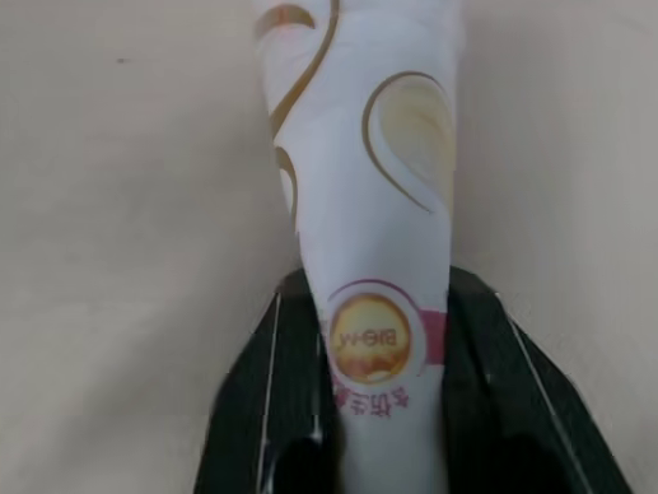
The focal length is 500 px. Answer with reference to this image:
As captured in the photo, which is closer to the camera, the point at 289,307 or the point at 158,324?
the point at 289,307

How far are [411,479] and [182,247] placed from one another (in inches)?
2.42

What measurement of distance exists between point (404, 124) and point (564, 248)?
0.186 ft

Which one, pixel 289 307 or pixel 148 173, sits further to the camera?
pixel 148 173

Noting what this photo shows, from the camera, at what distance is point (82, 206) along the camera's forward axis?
10.2 centimetres

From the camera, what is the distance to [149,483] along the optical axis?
84mm

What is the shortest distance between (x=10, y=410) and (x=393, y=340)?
0.069m

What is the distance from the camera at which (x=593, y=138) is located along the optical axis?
0.123 metres

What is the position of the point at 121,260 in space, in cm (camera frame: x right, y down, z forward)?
(-4.1, 0.3, 9.9)

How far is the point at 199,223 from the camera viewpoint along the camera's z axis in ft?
0.334

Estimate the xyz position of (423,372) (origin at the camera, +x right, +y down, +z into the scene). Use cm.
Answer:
(1.2, 1.6, 6.4)

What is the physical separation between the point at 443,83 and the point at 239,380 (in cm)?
5.5

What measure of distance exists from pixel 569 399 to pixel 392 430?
22mm

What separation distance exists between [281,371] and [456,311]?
0.084 ft

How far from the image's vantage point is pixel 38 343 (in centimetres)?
9.1

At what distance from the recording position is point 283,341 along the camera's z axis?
6.7 centimetres

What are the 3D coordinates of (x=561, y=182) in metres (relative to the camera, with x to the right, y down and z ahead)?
(0.053, -0.015, 0.115)

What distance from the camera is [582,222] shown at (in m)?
0.113

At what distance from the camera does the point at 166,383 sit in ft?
0.297

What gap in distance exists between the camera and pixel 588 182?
0.117 metres

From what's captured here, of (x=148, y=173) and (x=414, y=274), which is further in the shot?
(x=148, y=173)
